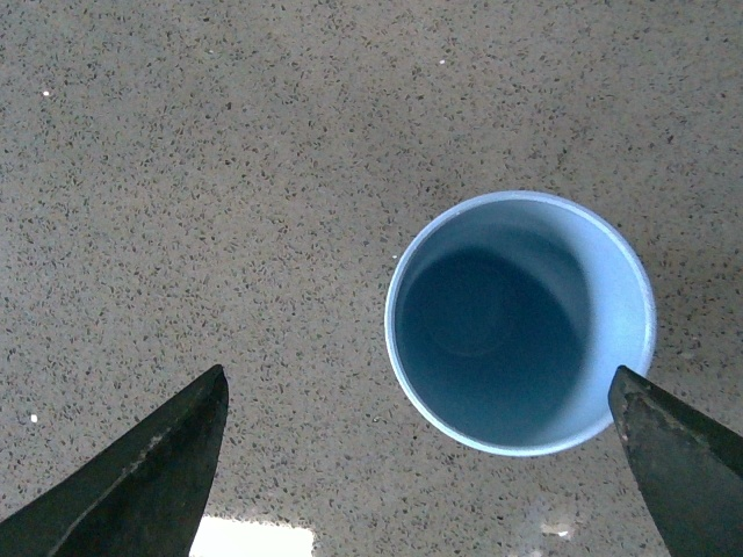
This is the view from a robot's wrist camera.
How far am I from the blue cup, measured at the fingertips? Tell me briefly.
Roughly 5.9 inches.
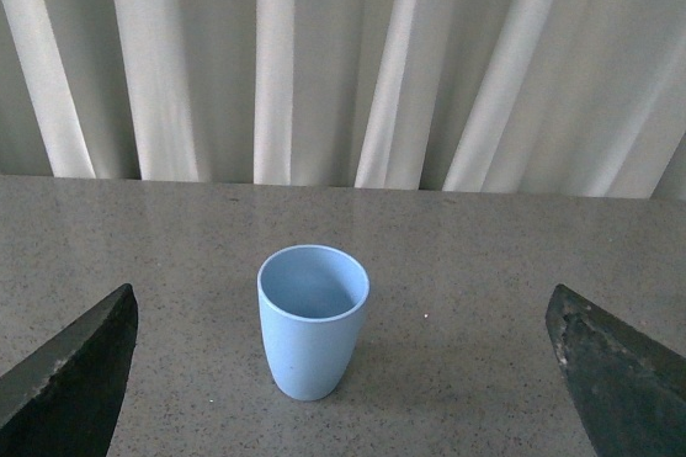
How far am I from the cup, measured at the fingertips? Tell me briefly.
Roughly 11.7 inches.
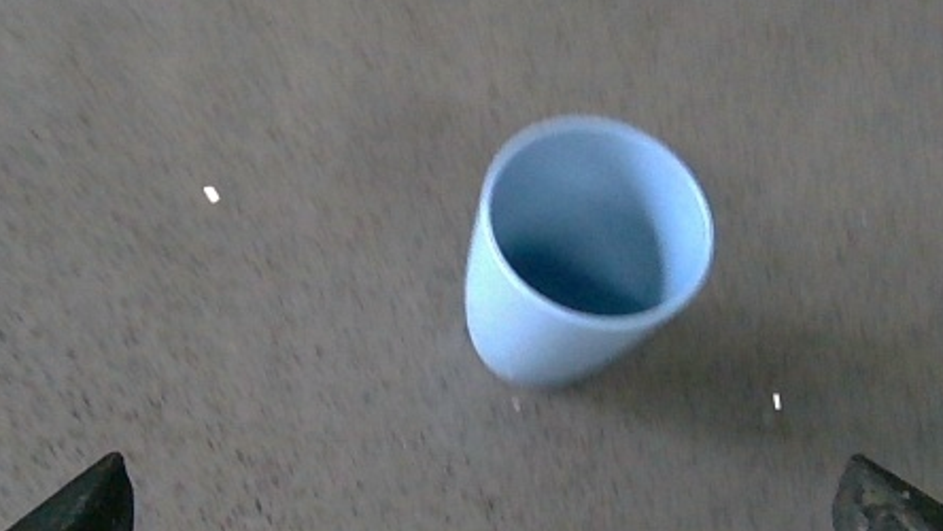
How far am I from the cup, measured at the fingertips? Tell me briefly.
Roughly 9.9 inches.
